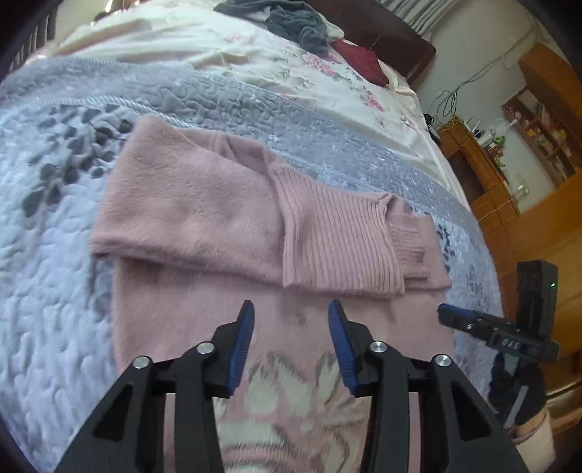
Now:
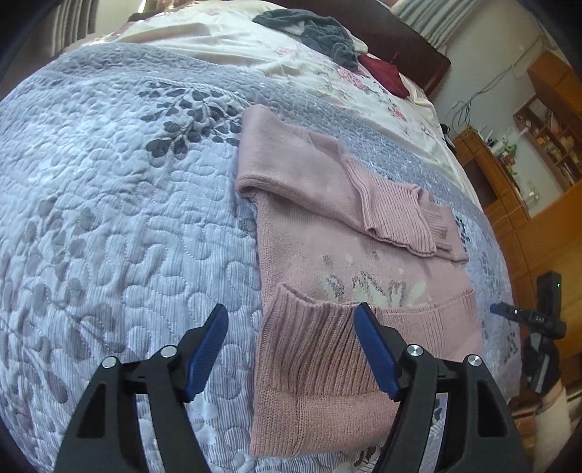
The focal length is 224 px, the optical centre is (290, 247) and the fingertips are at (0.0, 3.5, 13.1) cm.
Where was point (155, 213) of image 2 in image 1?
[24, 293]
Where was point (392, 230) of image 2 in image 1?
[334, 274]
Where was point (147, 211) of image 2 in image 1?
[18, 292]
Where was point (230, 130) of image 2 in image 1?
[116, 156]
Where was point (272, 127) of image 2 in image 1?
[158, 144]
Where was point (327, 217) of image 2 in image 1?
[222, 274]
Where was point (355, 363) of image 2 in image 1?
out of view
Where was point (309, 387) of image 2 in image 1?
out of view
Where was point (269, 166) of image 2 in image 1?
[129, 214]
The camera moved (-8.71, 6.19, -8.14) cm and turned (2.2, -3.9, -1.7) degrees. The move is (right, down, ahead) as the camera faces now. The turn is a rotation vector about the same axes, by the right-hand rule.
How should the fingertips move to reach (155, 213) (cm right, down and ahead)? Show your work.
Match in image 1: (24, 293)
Lens distortion: too large to triangulate
Depth ≈ 16.2 cm
Right of the camera ≈ -11.4 cm
Down from the camera ≈ -2.9 cm
From the fingertips = (right, down, depth) - fingertips = (-11.4, -2.9, 16.2) - (0.0, 3.5, 13.1) = (-11.4, -6.4, 3.1) cm
Would closing now pinch that exact spot? no
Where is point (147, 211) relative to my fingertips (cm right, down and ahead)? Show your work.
Match in image 1: (18, 292)
Lens distortion: too large to triangulate
Depth ≈ 15.8 cm
Right of the camera ≈ -12.1 cm
Down from the camera ≈ -3.0 cm
From the fingertips = (right, down, depth) - fingertips = (-12.1, -3.0, 15.8) - (0.0, 3.5, 13.1) = (-12.1, -6.5, 2.7) cm
Would closing now pinch that exact spot? no
